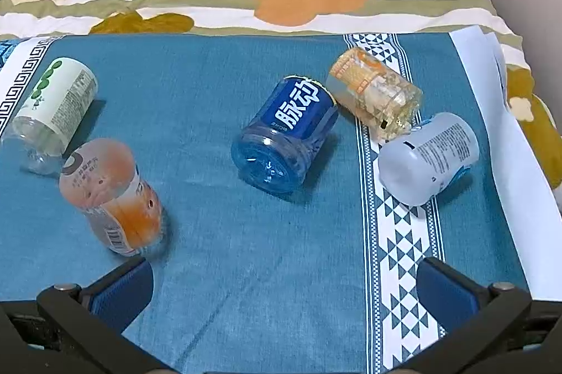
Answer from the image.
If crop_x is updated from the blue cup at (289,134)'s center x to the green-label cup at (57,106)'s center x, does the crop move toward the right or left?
Left
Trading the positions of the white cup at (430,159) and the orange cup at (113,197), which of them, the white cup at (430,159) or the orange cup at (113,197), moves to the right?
The orange cup
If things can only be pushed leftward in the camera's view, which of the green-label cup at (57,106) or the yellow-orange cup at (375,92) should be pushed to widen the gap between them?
The green-label cup
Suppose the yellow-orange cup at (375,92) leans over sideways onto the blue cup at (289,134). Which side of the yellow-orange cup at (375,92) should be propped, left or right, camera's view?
Left
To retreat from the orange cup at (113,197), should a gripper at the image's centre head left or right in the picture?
Right
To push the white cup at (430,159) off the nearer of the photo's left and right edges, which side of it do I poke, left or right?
Left
